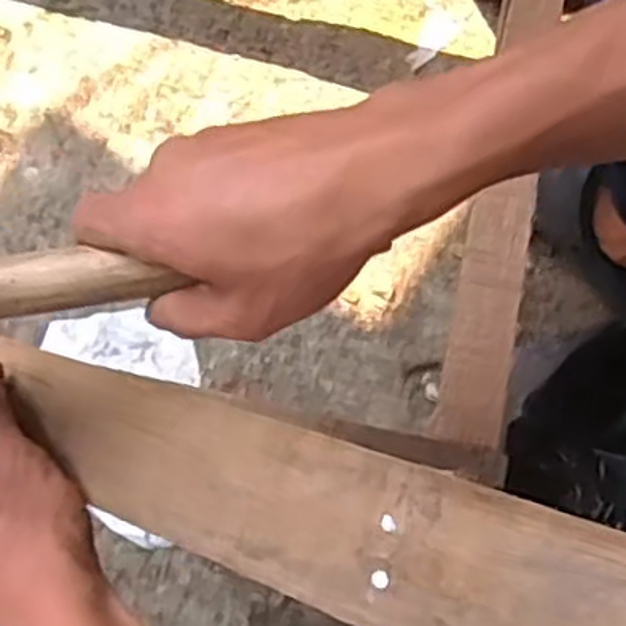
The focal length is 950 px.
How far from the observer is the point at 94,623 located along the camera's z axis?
1.158 ft

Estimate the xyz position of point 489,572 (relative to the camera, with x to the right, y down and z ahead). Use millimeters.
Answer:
(56, 81, 302)

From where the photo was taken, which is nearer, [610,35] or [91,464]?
[610,35]

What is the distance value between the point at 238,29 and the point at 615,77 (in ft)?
2.11

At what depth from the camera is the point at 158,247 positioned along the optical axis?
1.062 feet

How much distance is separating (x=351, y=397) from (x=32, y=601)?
474 millimetres

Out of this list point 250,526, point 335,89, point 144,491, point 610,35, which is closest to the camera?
point 610,35

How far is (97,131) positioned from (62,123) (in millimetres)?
33

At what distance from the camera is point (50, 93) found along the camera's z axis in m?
0.88

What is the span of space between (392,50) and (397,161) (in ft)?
1.99

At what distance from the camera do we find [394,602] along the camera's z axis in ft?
1.04

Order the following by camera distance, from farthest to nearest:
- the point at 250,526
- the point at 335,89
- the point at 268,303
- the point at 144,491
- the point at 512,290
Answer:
the point at 335,89 > the point at 512,290 > the point at 144,491 > the point at 250,526 > the point at 268,303

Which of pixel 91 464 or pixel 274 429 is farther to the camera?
pixel 91 464

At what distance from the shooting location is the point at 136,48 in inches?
34.82

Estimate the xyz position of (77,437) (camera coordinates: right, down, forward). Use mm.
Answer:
(-105, 55, 433)

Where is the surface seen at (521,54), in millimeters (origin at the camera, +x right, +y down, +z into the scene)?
(67, -83, 297)

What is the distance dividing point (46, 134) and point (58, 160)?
0.089ft

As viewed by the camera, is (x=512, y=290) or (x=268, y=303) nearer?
(x=268, y=303)

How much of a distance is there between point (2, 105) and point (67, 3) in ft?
0.39

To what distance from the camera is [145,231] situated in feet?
1.07

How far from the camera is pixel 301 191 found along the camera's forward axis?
30.7 centimetres

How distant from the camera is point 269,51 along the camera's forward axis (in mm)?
877

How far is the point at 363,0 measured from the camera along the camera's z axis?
880mm
